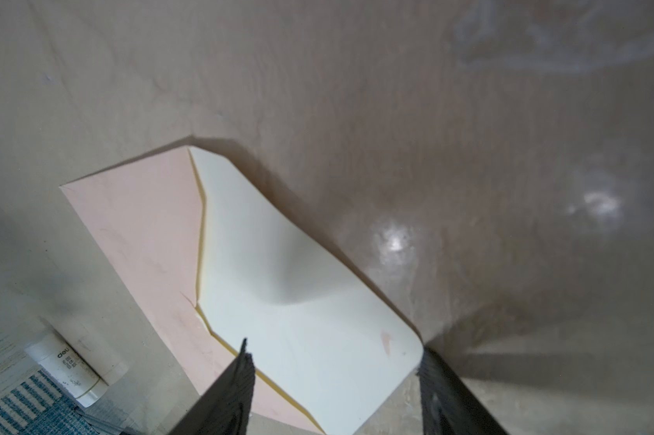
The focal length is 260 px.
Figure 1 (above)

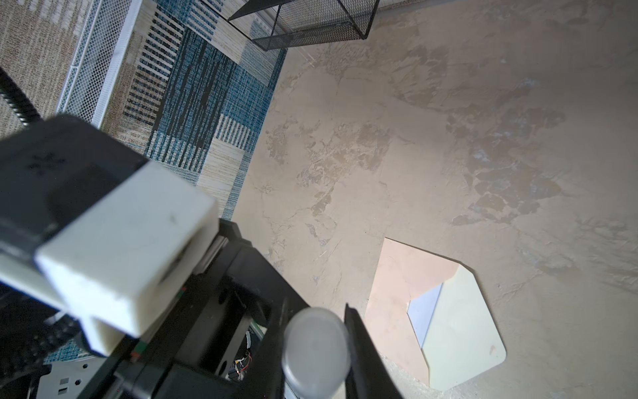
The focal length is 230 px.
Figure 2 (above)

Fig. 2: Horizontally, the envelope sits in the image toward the right.
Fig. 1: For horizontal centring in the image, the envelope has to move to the right.
